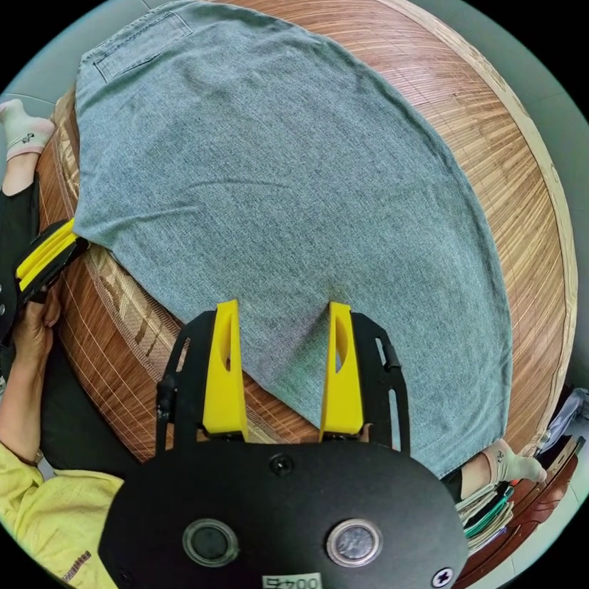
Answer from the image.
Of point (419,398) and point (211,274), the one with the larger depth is point (419,398).
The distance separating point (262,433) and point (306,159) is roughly 33.1 cm.
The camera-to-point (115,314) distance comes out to 18.8 cm.
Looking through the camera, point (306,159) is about 16.7 cm away.
